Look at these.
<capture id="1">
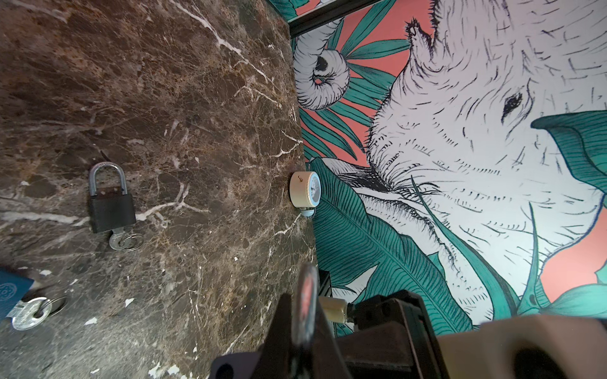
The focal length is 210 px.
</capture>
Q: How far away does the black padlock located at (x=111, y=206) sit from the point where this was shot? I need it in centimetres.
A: 20 centimetres
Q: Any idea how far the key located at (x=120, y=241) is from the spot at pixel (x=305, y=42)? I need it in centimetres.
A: 66 centimetres
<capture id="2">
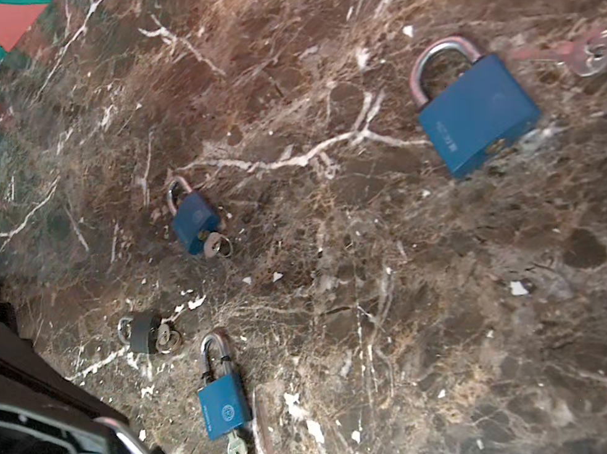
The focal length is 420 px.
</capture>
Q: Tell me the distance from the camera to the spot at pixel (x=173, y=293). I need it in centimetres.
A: 35 centimetres
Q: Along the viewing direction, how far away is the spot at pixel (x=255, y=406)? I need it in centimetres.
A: 28 centimetres
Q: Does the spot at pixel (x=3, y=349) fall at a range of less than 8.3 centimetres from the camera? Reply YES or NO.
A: NO
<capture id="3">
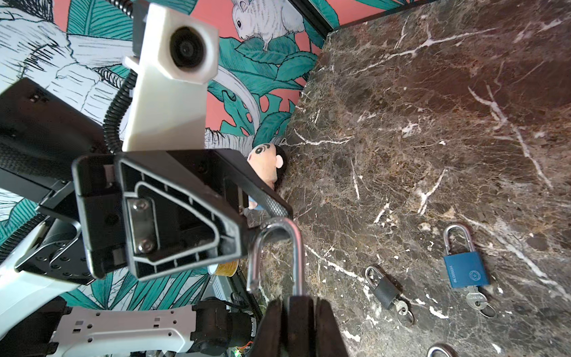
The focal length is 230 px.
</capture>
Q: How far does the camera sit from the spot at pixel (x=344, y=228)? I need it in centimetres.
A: 42 centimetres
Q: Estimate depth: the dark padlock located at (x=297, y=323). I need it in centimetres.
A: 8 centimetres
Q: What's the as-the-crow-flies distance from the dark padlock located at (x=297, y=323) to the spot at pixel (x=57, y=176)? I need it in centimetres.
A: 19 centimetres
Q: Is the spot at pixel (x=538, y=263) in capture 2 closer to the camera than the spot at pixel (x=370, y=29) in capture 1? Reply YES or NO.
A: YES
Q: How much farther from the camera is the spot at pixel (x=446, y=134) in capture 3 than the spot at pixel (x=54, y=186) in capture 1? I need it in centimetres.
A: 16 centimetres
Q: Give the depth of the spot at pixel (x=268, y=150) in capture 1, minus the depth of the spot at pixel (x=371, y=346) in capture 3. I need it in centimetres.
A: 13 centimetres
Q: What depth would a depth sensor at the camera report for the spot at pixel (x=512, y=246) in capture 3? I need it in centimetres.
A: 24 centimetres
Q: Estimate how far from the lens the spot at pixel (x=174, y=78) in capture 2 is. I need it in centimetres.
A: 41 centimetres
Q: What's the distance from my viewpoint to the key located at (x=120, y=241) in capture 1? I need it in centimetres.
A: 20 centimetres
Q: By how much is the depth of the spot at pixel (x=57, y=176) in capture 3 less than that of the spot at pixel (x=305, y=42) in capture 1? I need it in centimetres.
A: 48 centimetres
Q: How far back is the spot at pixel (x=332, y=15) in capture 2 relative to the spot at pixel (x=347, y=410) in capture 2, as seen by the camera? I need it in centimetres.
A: 7 centimetres
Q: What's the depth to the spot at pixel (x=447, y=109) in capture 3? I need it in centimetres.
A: 34 centimetres
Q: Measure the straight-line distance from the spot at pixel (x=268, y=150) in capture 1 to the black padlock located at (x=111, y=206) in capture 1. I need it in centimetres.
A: 29 centimetres
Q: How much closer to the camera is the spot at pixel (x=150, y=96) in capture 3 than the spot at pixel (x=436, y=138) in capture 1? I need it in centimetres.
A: 40 centimetres
